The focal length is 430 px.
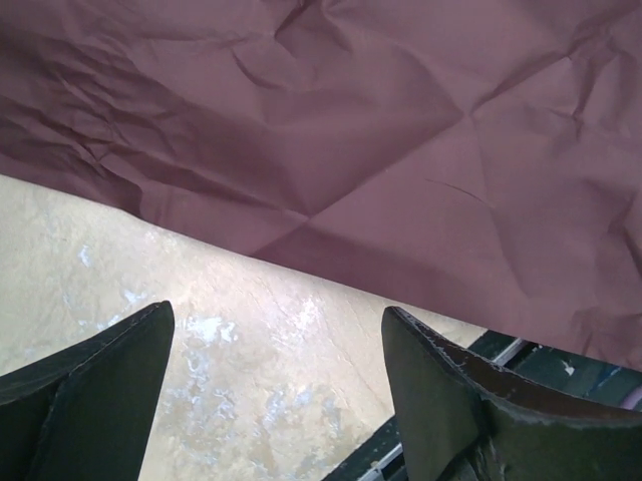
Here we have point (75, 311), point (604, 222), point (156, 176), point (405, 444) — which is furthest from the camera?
point (604, 222)

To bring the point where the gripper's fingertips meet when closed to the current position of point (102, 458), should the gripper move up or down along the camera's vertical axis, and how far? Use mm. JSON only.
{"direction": "down", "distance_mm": 22}

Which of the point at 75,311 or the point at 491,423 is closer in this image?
the point at 491,423

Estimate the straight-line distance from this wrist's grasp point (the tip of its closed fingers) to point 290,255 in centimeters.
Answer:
11.8

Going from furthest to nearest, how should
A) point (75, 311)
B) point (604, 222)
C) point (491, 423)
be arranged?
point (604, 222) → point (75, 311) → point (491, 423)

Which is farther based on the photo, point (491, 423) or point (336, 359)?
point (336, 359)

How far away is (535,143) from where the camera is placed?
0.287 meters

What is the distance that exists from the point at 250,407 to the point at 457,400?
25.5 cm

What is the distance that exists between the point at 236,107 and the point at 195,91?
24 mm

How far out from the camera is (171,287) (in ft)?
0.901

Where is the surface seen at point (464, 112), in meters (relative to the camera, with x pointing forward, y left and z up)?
(0.276, -0.090, 0.080)

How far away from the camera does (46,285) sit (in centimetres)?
26.1

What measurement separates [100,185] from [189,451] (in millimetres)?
199

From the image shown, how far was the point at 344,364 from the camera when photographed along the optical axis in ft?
1.020

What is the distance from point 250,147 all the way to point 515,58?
17.3 cm

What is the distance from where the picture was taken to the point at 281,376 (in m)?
0.305

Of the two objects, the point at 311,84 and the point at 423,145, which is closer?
the point at 311,84

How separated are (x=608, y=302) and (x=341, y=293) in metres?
0.170

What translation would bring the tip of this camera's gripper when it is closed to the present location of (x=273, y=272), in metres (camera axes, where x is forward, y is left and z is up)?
(0.137, 0.017, 0.004)

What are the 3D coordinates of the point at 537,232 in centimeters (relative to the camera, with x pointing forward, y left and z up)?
(28.8, -14.0, 0.5)

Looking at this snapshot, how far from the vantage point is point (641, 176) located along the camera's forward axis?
30.0 centimetres

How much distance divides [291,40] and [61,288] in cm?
20.6

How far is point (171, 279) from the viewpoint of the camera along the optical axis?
0.897ft

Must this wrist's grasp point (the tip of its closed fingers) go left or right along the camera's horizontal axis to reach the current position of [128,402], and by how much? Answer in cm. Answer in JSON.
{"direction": "left", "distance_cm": 3.3}

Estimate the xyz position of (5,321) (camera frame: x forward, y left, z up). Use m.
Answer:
(0.262, 0.201, -0.051)

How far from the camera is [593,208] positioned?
297 mm

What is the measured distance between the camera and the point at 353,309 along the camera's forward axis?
0.301m
